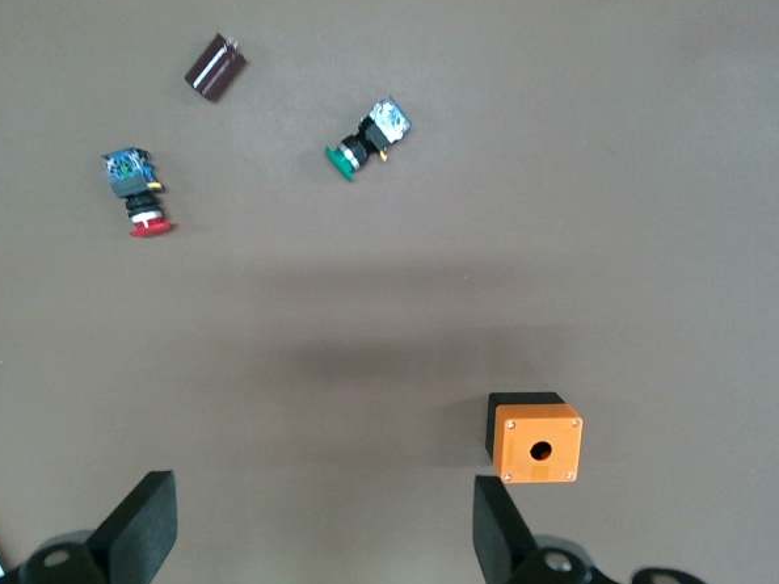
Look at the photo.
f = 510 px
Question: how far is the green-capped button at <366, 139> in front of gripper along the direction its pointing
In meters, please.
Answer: 0.326 m in the pointing direction.

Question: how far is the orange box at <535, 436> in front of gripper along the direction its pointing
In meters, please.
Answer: 0.324 m in the pointing direction.

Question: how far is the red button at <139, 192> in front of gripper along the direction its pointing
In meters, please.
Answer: 0.324 m in the pointing direction.

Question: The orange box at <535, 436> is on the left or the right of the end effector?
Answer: Right for the orange box at <535, 436>.

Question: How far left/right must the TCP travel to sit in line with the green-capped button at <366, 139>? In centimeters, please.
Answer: Roughly 1.7 cm to the right.

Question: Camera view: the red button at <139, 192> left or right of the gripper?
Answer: Left for the red button at <139, 192>.

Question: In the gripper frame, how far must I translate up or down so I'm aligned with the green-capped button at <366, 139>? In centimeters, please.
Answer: You'd move 17.1 cm up.

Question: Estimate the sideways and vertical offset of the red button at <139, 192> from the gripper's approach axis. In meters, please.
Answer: Move the gripper 0.194 m to the left and 0.123 m up.

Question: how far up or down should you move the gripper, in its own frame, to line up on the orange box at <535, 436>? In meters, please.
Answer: Go 0.114 m down.

